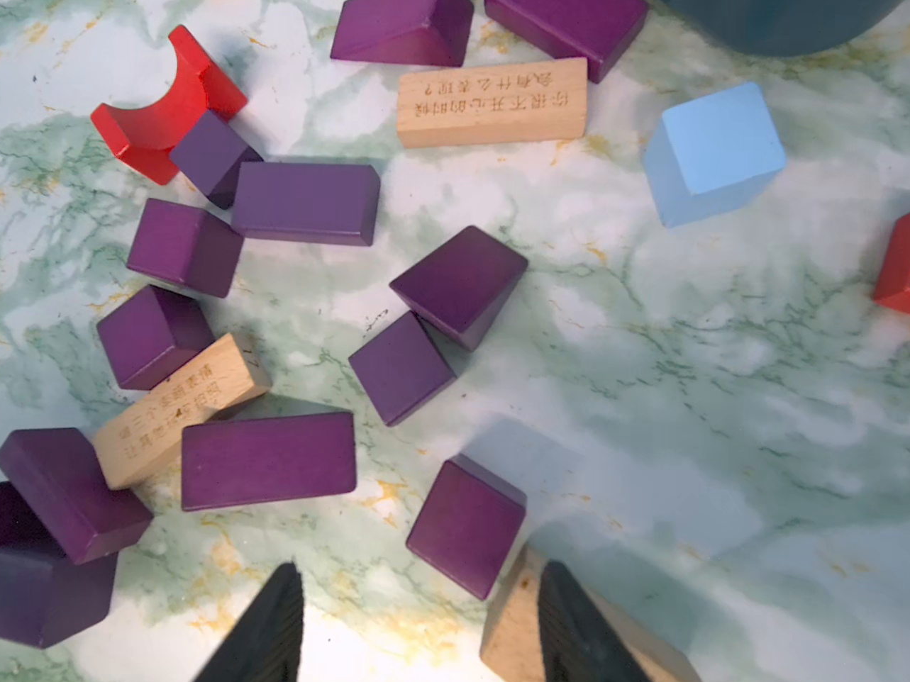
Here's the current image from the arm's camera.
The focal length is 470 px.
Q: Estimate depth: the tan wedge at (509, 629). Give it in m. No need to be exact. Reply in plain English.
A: From the viewpoint of this photo, the tan wedge at (509, 629) is 0.14 m away.
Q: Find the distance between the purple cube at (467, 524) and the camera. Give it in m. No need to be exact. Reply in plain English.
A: The z-distance from the camera to the purple cube at (467, 524) is 0.15 m.
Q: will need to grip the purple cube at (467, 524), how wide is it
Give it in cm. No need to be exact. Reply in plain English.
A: Width-wise, the purple cube at (467, 524) comes in at 3 cm.
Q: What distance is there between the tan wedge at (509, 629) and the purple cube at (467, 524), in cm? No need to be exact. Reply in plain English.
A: The estimated distance from the purple cube at (467, 524) to the tan wedge at (509, 629) is 3 cm.
